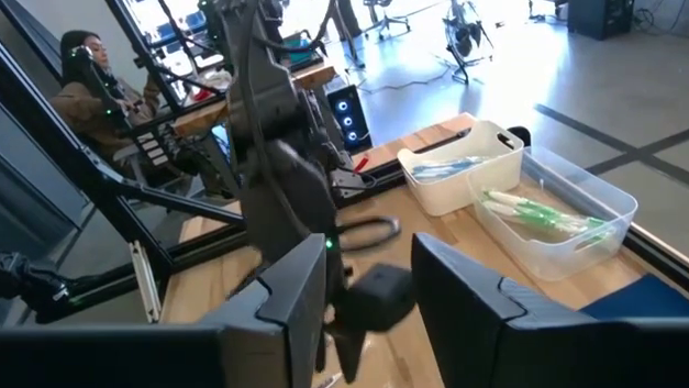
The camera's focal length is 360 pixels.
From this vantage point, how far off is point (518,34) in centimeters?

354.2

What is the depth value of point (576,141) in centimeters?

199.3

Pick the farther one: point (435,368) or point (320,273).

point (435,368)

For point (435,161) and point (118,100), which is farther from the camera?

point (118,100)

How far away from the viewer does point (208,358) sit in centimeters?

3.5

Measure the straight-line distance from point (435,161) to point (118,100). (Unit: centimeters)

163.2

